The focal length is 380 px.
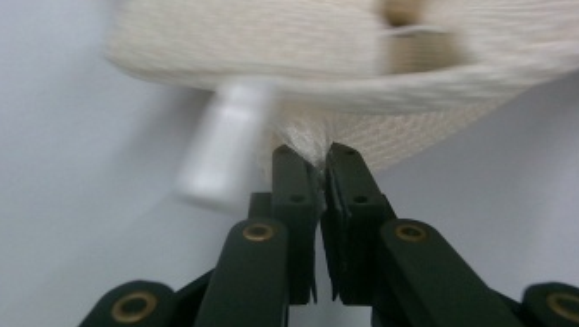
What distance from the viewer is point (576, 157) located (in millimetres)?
166

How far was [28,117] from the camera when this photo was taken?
0.465 feet

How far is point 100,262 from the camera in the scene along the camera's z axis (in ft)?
0.404

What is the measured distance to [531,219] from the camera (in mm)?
145

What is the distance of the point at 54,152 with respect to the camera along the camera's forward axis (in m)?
0.138

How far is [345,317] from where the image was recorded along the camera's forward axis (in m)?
0.123

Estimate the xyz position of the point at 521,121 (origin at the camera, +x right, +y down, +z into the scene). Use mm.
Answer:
(105, -19, 171)

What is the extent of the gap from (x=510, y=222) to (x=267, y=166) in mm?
94

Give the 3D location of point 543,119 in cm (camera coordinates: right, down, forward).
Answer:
(11.7, -2.0, 17.4)

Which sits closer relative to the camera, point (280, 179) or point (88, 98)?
point (280, 179)

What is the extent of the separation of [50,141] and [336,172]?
11.4 cm

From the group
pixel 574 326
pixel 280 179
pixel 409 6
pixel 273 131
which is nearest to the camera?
pixel 574 326

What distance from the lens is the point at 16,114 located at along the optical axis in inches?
5.58

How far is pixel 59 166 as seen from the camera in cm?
13.6

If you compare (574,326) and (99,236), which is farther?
(99,236)

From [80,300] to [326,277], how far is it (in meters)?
0.078

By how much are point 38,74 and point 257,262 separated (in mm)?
142
